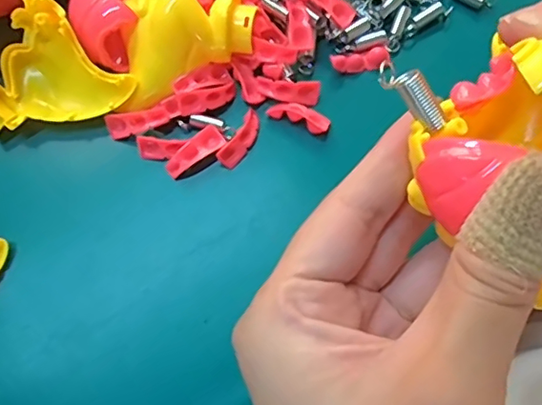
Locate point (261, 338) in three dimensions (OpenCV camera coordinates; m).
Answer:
(-0.002, 0.036, 0.145)

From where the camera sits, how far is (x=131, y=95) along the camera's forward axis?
0.257 meters

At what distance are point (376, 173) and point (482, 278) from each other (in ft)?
0.151

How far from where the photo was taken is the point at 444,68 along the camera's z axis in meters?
0.278

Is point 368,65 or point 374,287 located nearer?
point 374,287

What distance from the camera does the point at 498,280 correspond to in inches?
4.80

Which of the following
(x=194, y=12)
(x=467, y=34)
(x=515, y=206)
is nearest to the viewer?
(x=515, y=206)

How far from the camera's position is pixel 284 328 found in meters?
0.142

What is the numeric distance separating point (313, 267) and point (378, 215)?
0.082ft

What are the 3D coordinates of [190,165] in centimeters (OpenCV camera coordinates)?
(-3.7, -1.7, 25.5)

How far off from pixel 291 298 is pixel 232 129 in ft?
0.431

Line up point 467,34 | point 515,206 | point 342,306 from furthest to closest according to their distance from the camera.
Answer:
point 467,34 → point 342,306 → point 515,206

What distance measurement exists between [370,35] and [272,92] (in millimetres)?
56

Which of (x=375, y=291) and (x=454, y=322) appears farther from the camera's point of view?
(x=375, y=291)

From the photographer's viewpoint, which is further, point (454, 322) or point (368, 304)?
point (368, 304)

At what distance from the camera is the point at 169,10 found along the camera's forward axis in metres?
0.244

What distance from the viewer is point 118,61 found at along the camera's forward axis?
269mm

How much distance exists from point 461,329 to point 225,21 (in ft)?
0.584

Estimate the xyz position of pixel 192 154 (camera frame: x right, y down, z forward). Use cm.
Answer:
(-3.6, -2.2, 25.3)

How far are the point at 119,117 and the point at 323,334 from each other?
16.1 centimetres

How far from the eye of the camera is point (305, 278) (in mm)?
148

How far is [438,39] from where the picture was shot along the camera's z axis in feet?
0.906

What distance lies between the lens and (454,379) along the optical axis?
0.116 meters
